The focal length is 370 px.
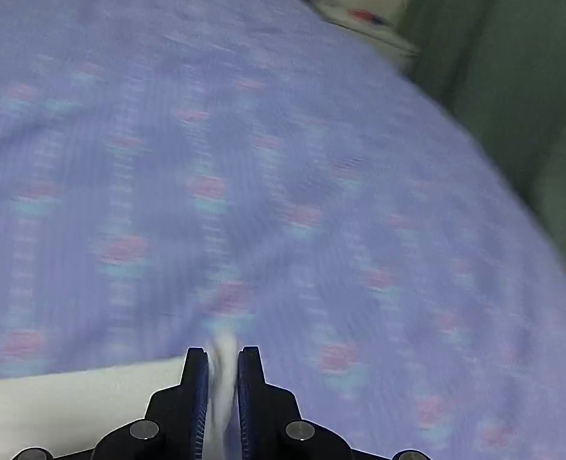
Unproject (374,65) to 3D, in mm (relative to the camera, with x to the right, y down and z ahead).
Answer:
(167, -286, 595)

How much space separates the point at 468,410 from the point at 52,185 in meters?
0.286

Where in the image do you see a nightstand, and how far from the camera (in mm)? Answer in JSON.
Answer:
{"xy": [370, 31], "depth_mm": 1506}

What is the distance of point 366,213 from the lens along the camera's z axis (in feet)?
0.897

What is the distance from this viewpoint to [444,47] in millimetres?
1366

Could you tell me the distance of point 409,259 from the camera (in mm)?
258

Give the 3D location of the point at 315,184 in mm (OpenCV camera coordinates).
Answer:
(24, -33, 272)

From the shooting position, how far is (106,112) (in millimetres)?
245

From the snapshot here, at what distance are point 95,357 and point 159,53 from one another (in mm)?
324

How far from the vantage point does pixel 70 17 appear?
0.376 m

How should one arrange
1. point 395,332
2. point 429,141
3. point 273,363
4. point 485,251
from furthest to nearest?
point 429,141, point 485,251, point 395,332, point 273,363

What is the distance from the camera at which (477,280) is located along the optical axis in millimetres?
278

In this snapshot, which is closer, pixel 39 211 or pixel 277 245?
pixel 39 211

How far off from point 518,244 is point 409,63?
1.536 metres

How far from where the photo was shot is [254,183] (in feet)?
0.812

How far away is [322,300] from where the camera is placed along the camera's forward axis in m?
0.202

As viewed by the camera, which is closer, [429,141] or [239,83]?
[239,83]

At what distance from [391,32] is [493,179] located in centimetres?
152.9
